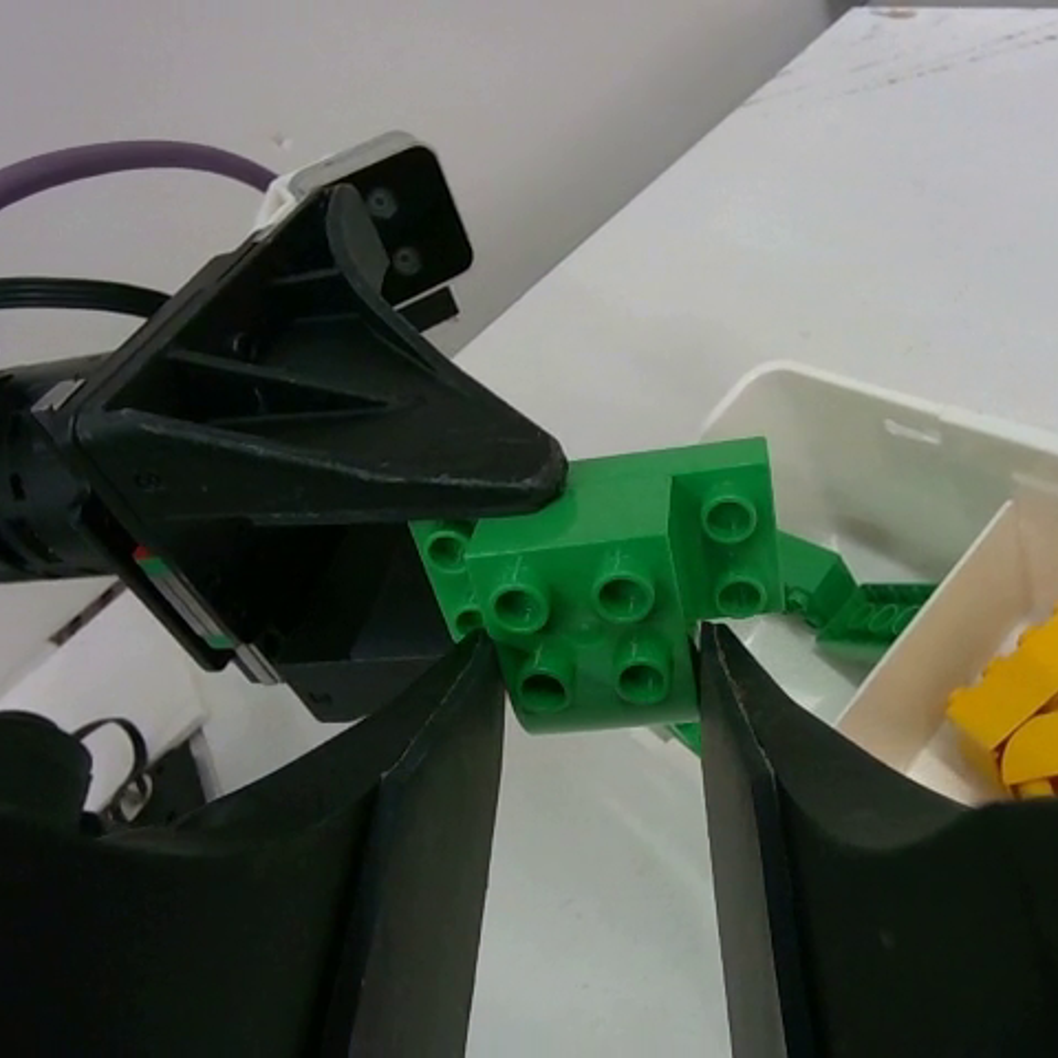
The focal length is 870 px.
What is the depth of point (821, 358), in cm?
45.6
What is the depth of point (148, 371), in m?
0.157
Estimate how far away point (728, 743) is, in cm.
10.0
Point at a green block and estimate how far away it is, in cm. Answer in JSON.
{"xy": [589, 589], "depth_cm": 13.2}
